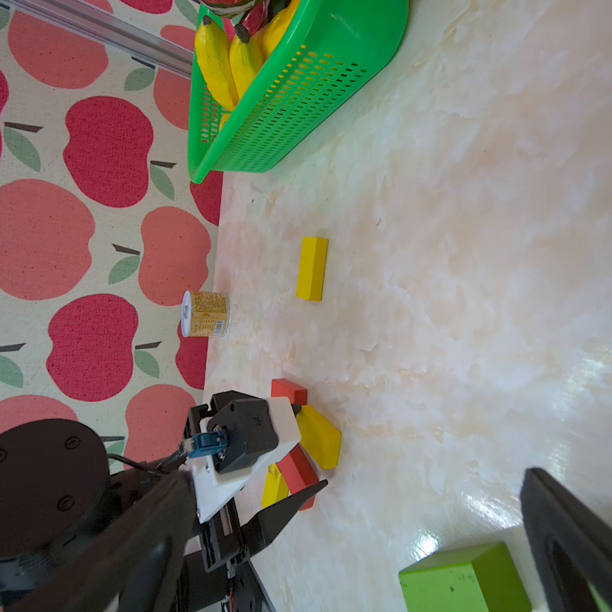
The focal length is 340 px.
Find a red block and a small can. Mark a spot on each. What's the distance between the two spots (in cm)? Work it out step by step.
Red block: at (281, 383), depth: about 39.0 cm
Small can: at (206, 304), depth: about 58.5 cm
Gap across the image: about 18.6 cm
Depth gap = 58.5 - 39.0 = 19.5 cm
Straight-line distance = sqrt(gap across the image^2 + depth gap^2) = sqrt(18.6^2 + 19.5^2) = 26.9 cm
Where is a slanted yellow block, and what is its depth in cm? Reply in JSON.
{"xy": [277, 485], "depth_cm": 37.8}
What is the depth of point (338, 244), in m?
0.336
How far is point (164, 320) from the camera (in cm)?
72.4
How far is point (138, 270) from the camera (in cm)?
68.6
